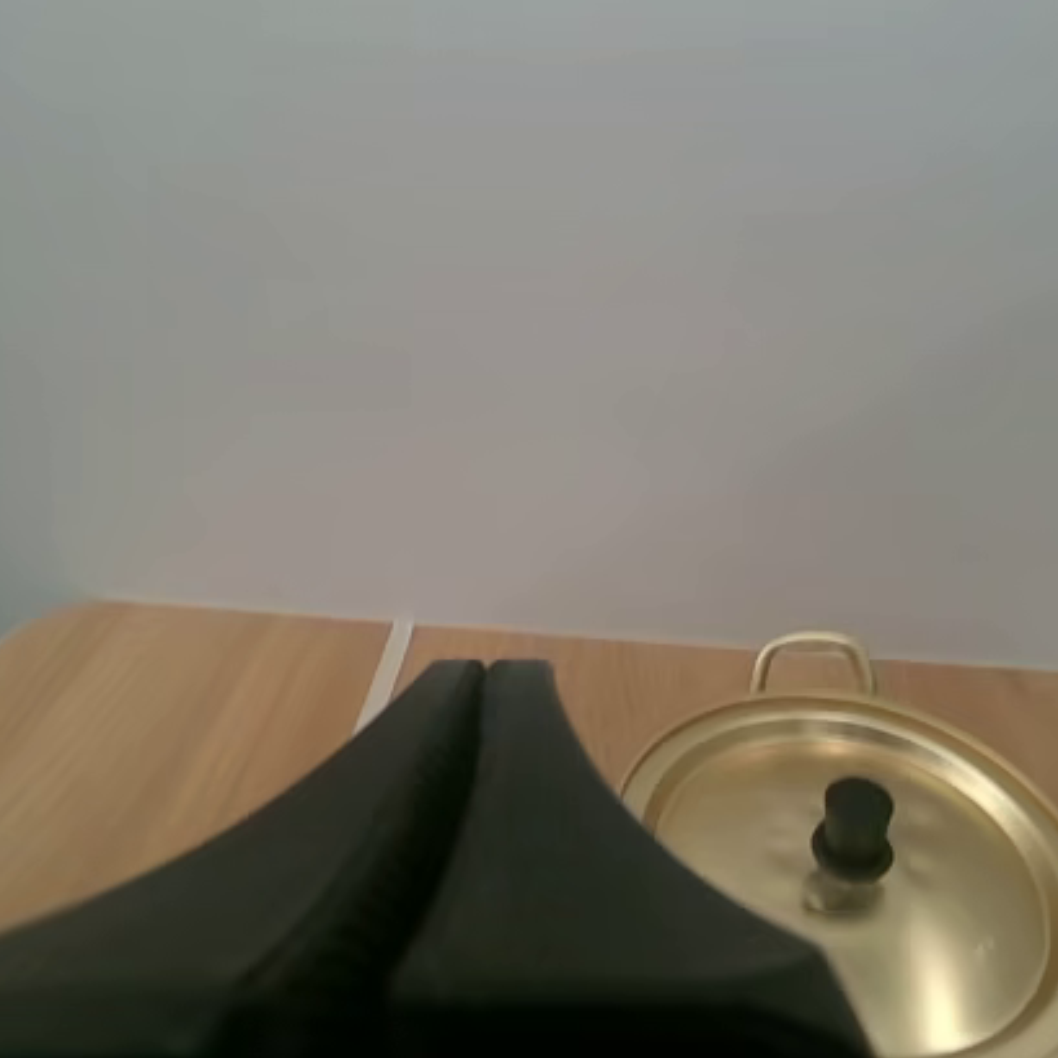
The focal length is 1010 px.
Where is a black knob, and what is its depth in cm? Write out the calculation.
Pixel: (852, 839)
Edges: (853, 779), (853, 880)
Size in the image = 880 - 779 = 101 px
Real size ~ 3.3 cm
Distance from the camera = focal length * real size / size in the image = 1010 * 3.3 / 101 = 33.0 cm
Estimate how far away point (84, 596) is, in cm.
58.9
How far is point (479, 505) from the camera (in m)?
0.536
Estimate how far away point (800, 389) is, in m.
0.487
